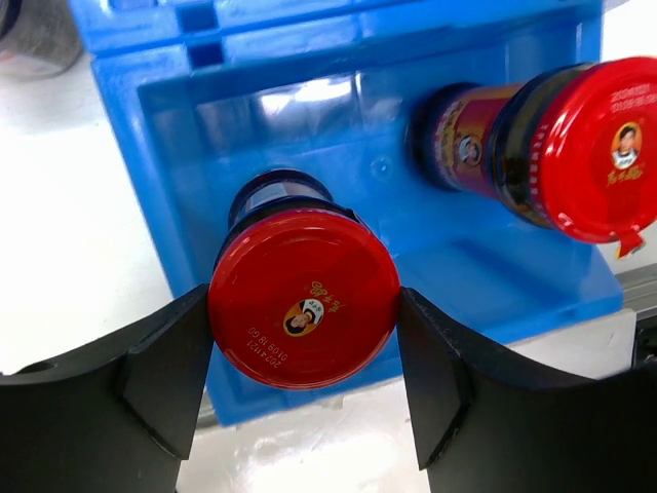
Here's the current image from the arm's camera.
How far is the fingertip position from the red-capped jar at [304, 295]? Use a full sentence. From the fingertips, the distance to the red-capped jar at [304, 295] comes to 0.8 inches.
